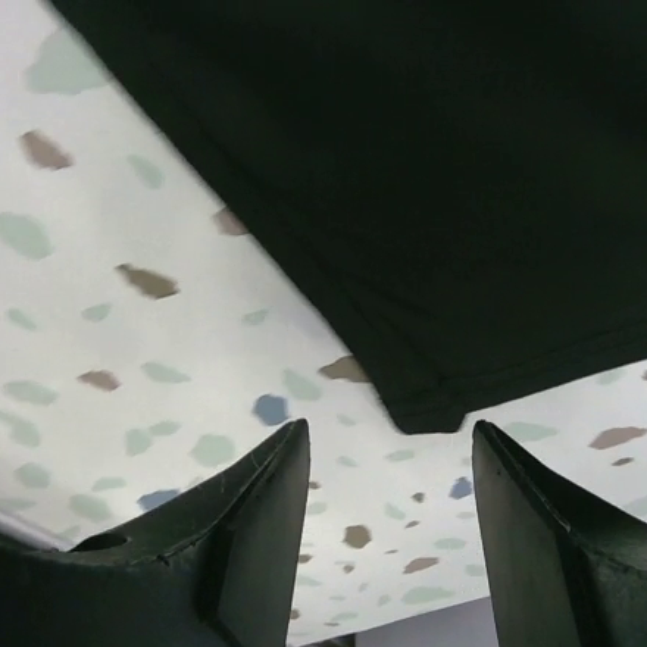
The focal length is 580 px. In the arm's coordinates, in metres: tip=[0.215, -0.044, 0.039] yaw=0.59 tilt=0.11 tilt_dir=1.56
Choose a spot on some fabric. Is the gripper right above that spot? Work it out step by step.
Fabric: pixel (112, 341)
Going straight down, the gripper lands at: (382, 344)
Gap right in the picture ≈ -0.078 m
Gap up in the picture ≈ 0.004 m
Picture right, in the arm's axes = (cos(yaw), sin(yaw)) = (cos(0.59), sin(0.59)) = (0.831, 0.556)
Picture up, in the arm's axes = (-sin(yaw), cos(yaw)) = (-0.556, 0.831)
Move = gap right * picture right + gap up * picture up = -0.078 * (0.831, 0.556) + 0.004 * (-0.556, 0.831) = (-0.067, -0.040) m
New position = tip + move = (0.215, -0.044) + (-0.067, -0.040) = (0.148, -0.084) m
Distance to move = sqrt((-0.067)^2 + (-0.040)^2) = 0.078 m
Lined up (within 0.02 m)? 0.078 >= 0.02, so no
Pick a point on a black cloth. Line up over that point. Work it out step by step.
Black cloth: pixel (521, 197)
Going straight down, the gripper lands at: (382, 344)
Gap right in the picture ≈ 0.035 m
Gap up in the picture ≈ 0.047 m
Picture right, in the arm's axes = (cos(yaw), sin(yaw)) = (cos(0.59), sin(0.59)) = (0.831, 0.556)
Picture up, in the arm's axes = (-sin(yaw), cos(yaw)) = (-0.556, 0.831)
Move = gap right * picture right + gap up * picture up = 0.035 * (0.831, 0.556) + 0.047 * (-0.556, 0.831) = (0.003, 0.059) m
New position = tip + move = (0.215, -0.044) + (0.003, 0.059) = (0.218, 0.015) m
Distance to move = sqrt(0.003^2 + 0.059^2) = 0.059 m
Lined up to begin with (within 0.02 m)? 0.059 >= 0.02, so no
